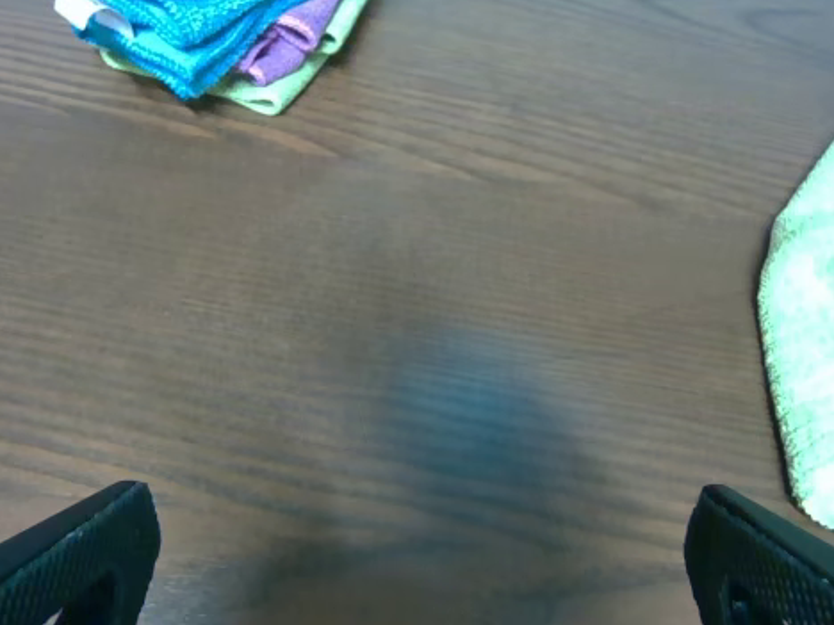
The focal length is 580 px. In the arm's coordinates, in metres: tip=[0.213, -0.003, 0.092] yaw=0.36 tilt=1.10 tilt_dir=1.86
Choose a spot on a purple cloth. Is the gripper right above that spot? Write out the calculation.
Purple cloth: pixel (289, 41)
Spot straight below the gripper: (362, 615)
Error right in the image ≈ -0.058 m
Error up in the image ≈ 0.256 m
Image right, in the arm's axes = (cos(yaw), sin(yaw)) = (cos(0.36), sin(0.36)) = (0.936, 0.352)
Image up, in the arm's axes = (-sin(yaw), cos(yaw)) = (-0.352, 0.936)
Move = error right * image right + error up * image up = -0.058 * (0.936, 0.352) + 0.256 * (-0.352, 0.936) = (-0.144, 0.219) m
New position = tip + move = (0.213, -0.003) + (-0.144, 0.219) = (0.069, 0.216) m
Distance to move = sqrt((-0.144)^2 + 0.219^2) = 0.262 m
Lined up (within 0.02 m)? 0.262 >= 0.02, so no
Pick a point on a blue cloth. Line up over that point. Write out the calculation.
Blue cloth: pixel (193, 66)
Spot straight below the gripper: (362, 615)
Error right in the image ≈ -0.094 m
Error up in the image ≈ 0.213 m
Image right, in the arm's axes = (cos(yaw), sin(yaw)) = (cos(0.36), sin(0.36)) = (0.936, 0.352)
Image up, in the arm's axes = (-sin(yaw), cos(yaw)) = (-0.352, 0.936)
Move = error right * image right + error up * image up = -0.094 * (0.936, 0.352) + 0.213 * (-0.352, 0.936) = (-0.163, 0.166) m
New position = tip + move = (0.213, -0.003) + (-0.163, 0.166) = (0.050, 0.163) m
Distance to move = sqrt((-0.163)^2 + 0.166^2) = 0.233 m
Lined up before the move (within 0.02 m)? 0.233 >= 0.02, so no
